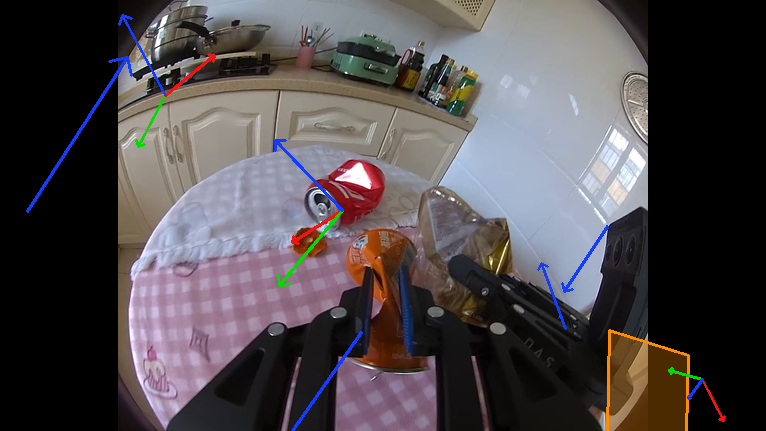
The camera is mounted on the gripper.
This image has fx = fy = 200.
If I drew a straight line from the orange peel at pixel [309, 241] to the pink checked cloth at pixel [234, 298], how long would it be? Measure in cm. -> 10.2 cm
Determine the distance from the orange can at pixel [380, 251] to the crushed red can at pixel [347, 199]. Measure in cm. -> 9.3 cm
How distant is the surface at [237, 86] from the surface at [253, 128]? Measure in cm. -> 16.1 cm
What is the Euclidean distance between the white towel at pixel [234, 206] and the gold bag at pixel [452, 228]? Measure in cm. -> 24.9 cm
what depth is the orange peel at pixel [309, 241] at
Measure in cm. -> 20.8 cm
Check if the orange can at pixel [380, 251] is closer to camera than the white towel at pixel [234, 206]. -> yes
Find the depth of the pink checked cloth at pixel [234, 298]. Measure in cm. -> 13.9 cm
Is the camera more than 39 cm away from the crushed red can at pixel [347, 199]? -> no
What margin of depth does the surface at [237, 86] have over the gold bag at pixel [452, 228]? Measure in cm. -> 20.5 cm
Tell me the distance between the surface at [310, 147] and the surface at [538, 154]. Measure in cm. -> 76.5 cm
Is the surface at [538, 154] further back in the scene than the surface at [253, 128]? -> yes
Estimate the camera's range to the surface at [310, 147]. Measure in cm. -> 34.6 cm
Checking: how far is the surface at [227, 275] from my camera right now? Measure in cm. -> 15.1 cm
